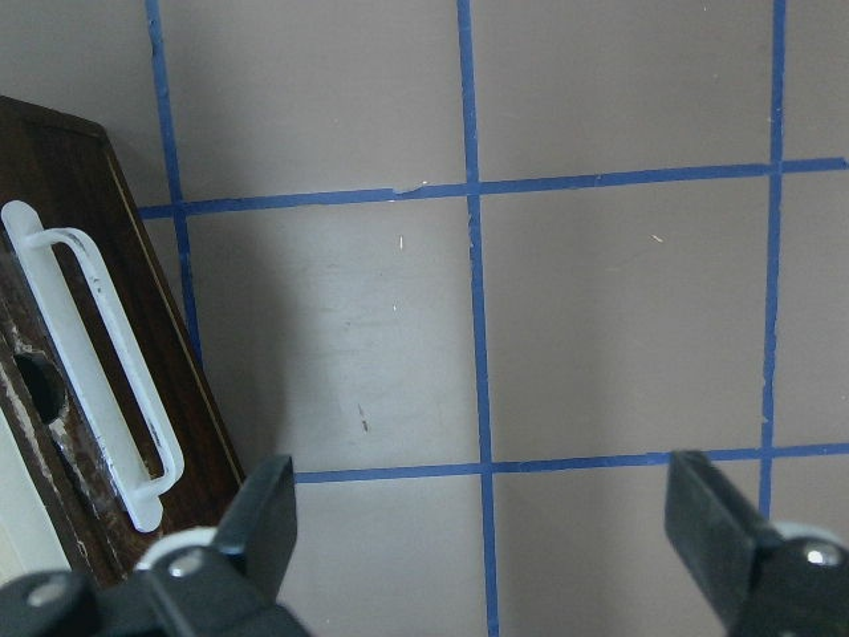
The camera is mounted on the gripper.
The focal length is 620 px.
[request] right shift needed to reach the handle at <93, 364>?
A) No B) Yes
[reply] A)
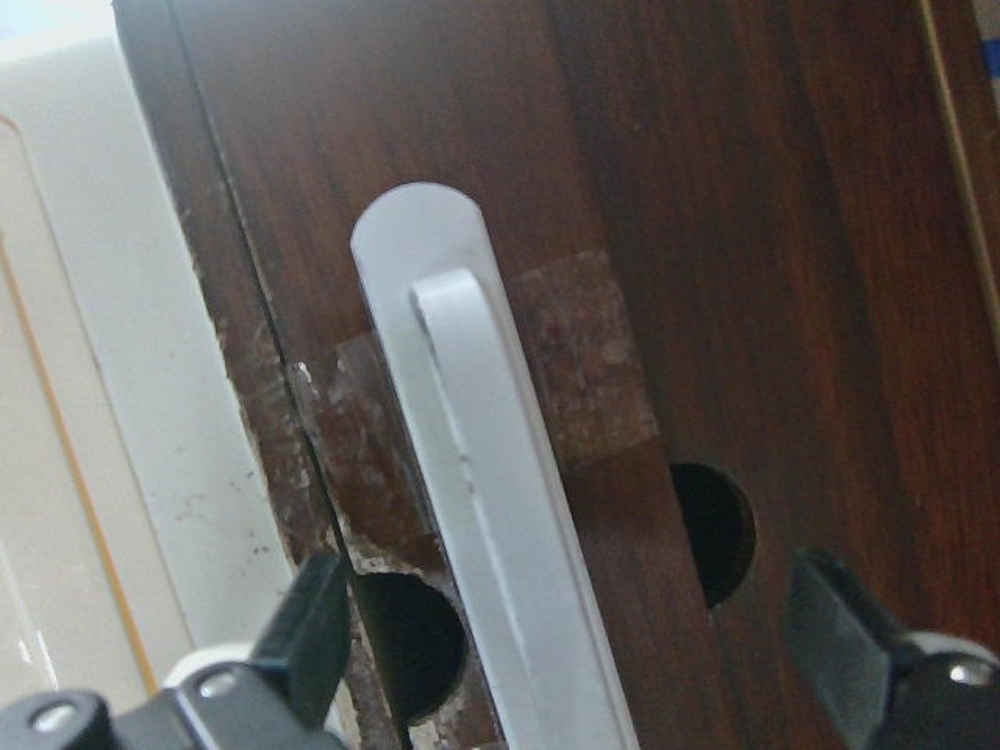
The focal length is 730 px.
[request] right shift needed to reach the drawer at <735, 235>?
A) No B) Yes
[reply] B)
